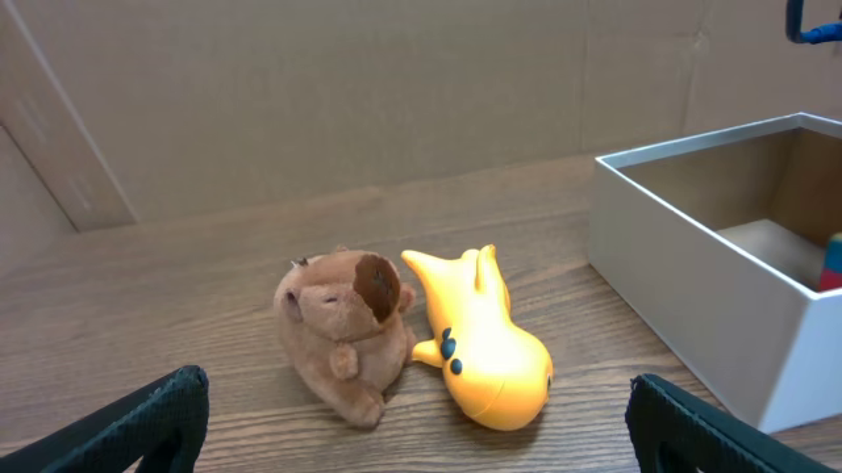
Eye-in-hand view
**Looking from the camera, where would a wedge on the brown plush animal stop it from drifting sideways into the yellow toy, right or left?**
right

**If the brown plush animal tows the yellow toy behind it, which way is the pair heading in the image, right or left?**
left

